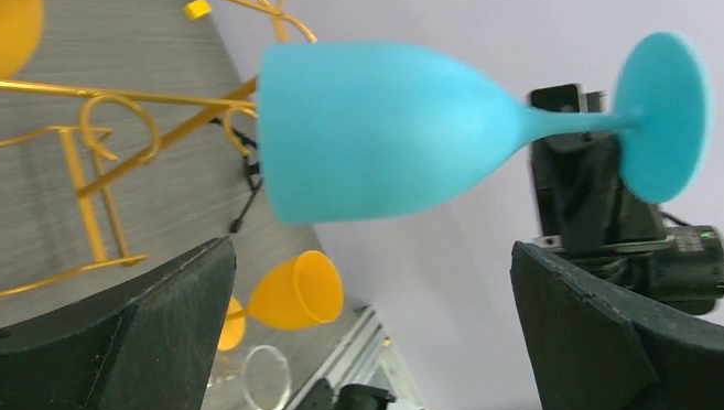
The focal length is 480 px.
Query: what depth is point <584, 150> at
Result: Around 0.271 metres.
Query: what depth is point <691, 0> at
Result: Around 0.587 metres.
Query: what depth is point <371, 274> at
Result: Around 0.910 metres.
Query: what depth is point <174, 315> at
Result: Around 0.107 metres.
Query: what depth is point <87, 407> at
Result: Around 0.077 metres.
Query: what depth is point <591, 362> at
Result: Around 0.092 metres.
